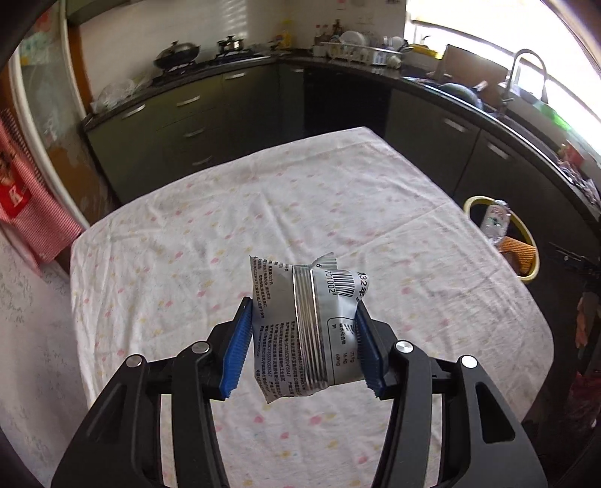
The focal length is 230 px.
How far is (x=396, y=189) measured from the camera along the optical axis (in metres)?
0.339

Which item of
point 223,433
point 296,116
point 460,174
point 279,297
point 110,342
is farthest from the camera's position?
point 296,116

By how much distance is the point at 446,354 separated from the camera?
0.599 feet

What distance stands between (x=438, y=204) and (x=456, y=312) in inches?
7.34

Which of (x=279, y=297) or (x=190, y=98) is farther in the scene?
(x=190, y=98)

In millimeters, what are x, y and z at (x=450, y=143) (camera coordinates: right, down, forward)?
(561, -382, 653)

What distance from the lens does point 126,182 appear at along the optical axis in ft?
3.642

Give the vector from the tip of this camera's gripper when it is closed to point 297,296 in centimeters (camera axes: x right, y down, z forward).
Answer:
(0.0, -1.2, -2.5)

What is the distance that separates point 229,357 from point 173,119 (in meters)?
1.445

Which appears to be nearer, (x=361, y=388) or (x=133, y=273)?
(x=361, y=388)

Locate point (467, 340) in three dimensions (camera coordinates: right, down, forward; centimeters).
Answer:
(18.6, 10.2, 18.8)

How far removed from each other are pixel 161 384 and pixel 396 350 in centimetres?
8.8

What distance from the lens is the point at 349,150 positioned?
38.8 cm

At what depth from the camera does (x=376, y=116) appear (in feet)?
2.868

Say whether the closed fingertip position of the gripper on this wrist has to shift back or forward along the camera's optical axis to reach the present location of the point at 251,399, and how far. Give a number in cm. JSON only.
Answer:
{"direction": "forward", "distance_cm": 3.8}

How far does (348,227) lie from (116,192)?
149.7cm

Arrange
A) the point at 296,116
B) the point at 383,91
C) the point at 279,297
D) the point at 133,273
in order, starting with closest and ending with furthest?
the point at 279,297 → the point at 133,273 → the point at 383,91 → the point at 296,116

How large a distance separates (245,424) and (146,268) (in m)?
0.220

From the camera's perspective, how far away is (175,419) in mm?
44

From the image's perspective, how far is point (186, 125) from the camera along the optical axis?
1.135 meters

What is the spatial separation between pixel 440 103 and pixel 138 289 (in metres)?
0.971

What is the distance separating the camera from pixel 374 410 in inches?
6.24

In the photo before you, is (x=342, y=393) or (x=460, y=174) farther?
(x=460, y=174)

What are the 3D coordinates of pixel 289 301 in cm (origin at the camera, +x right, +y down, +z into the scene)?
(-0.4, 2.5, 10.5)

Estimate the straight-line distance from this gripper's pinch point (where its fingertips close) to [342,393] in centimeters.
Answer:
10.9

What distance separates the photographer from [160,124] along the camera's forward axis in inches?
40.50

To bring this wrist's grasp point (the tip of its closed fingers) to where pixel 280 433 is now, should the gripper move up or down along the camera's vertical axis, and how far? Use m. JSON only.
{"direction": "down", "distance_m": 0.123}
